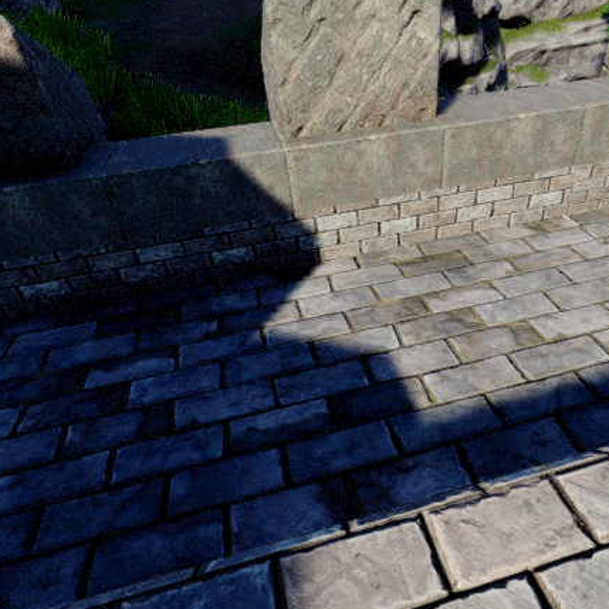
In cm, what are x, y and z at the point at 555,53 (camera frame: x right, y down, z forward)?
(1825, -1821, 3118)

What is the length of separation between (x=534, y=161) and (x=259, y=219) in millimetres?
2555

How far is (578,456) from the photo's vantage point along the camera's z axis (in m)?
1.22

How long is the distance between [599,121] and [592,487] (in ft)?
13.1

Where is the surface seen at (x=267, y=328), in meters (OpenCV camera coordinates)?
(-0.26, 0.18, 3.50)

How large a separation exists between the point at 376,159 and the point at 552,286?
178cm

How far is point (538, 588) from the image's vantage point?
37.2 inches

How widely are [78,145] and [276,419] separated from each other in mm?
2822

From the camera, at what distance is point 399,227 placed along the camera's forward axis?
13.6 ft

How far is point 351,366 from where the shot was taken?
9.98ft

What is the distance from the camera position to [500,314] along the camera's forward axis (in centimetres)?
326

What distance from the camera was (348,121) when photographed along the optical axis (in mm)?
3818

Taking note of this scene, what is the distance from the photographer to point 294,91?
3634 mm

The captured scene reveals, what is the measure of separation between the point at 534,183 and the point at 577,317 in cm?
160

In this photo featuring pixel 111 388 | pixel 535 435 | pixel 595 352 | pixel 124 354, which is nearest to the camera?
pixel 535 435

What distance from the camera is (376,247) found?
423 cm

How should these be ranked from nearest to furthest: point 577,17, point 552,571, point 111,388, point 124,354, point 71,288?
point 552,571
point 111,388
point 124,354
point 71,288
point 577,17

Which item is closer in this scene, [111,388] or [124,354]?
[111,388]

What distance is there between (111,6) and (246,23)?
31.5 ft

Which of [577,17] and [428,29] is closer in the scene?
[428,29]

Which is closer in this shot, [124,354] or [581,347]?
[581,347]

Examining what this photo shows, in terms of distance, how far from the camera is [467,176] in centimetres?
396

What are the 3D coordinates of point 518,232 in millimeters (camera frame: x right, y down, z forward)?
(2105, -710, 4231)
